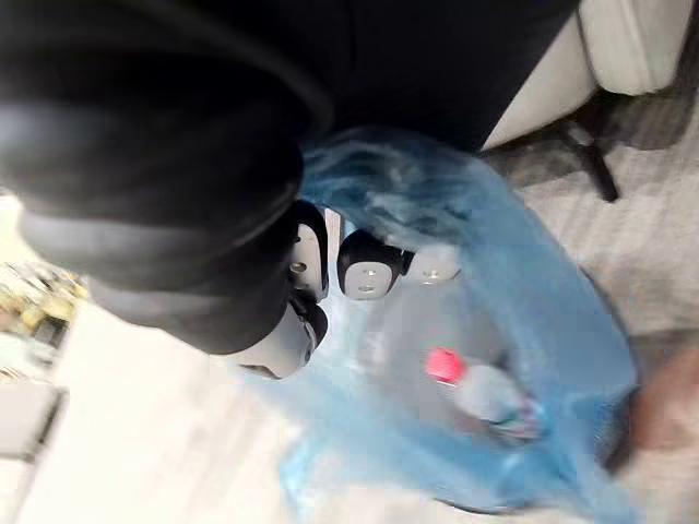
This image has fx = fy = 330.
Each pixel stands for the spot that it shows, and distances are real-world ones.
From the spot at pixel column 670, row 421 to the spot at pixel column 286, row 180 it is 43 cm.
Judging by eye, the spot at pixel column 536, row 251 is 12 cm from the camera.
The spot at pixel column 475, row 36 lies at roughly 6 cm from the camera.
The distance from the camera to the spot at pixel column 286, row 180 is 6 cm.
From the camera's viewpoint, the closer of the spot at pixel column 670, row 421 and the spot at pixel column 267, row 268 is the spot at pixel column 267, row 268.
Going straight from the spot at pixel column 178, row 28 to the spot at pixel column 536, row 251 covers 12 cm.
